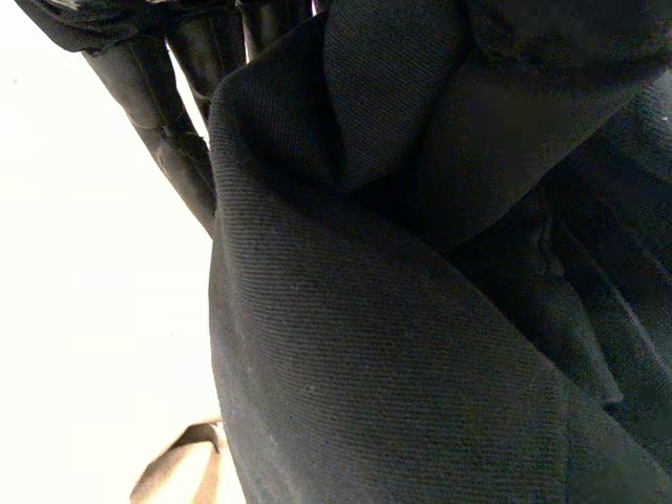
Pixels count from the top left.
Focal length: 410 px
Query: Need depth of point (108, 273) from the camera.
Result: about 591 millimetres
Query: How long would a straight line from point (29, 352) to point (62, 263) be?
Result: about 131 millimetres
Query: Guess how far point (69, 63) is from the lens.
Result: about 535 millimetres
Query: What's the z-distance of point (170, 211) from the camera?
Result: about 613 millimetres
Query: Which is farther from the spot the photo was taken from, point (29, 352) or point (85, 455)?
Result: point (29, 352)
